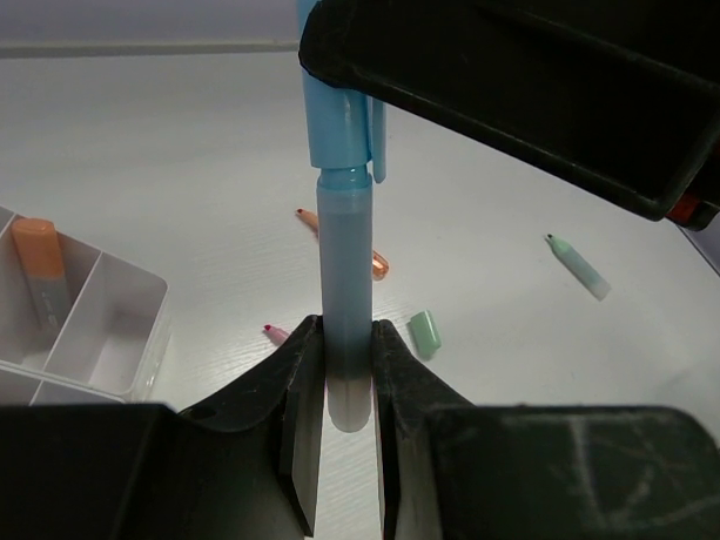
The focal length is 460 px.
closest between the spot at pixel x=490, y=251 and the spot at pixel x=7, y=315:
the spot at pixel x=7, y=315
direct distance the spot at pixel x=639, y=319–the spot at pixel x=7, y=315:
66.1 cm
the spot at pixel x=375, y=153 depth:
10.9 cm
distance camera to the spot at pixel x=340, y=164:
10.8 cm
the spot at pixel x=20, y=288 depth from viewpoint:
31.8 cm
